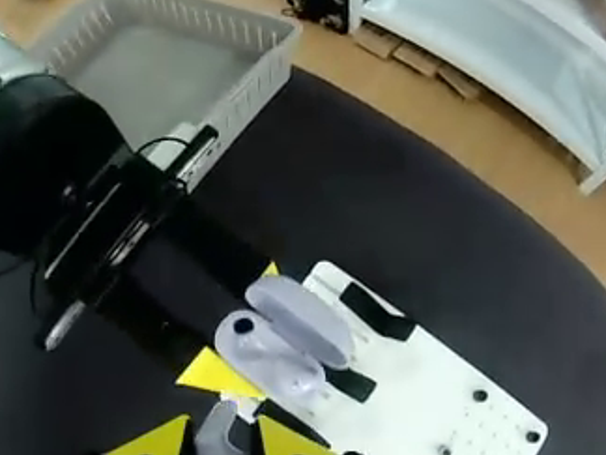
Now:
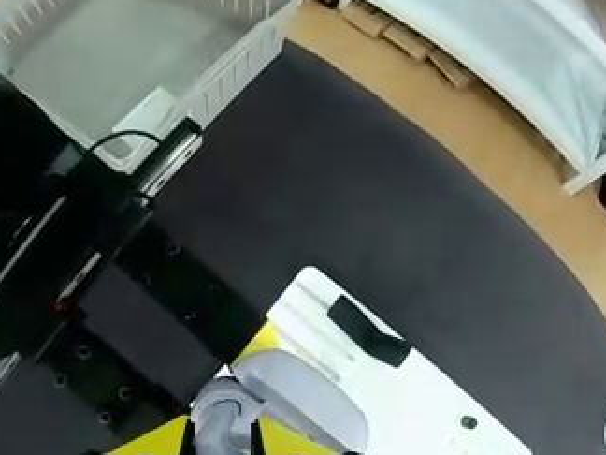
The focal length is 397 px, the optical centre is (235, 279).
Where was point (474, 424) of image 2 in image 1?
[485, 397]
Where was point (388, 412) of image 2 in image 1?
[400, 386]
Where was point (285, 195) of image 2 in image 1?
[298, 201]
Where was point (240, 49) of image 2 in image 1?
[251, 77]
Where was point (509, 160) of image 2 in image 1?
[524, 166]
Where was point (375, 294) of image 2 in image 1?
[382, 280]
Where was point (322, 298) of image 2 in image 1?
[335, 287]
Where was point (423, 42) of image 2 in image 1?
[432, 58]
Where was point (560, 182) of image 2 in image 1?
[576, 183]
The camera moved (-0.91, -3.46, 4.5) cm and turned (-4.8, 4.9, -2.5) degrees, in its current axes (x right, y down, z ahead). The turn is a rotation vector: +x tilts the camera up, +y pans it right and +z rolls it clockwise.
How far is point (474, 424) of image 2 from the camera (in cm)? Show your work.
In image 1: (485, 397)
Lens distortion: too large to triangulate
Depth: about 27.7 cm
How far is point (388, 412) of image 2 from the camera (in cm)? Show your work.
In image 1: (400, 386)
Lens distortion: too large to triangulate
Depth: about 29.3 cm
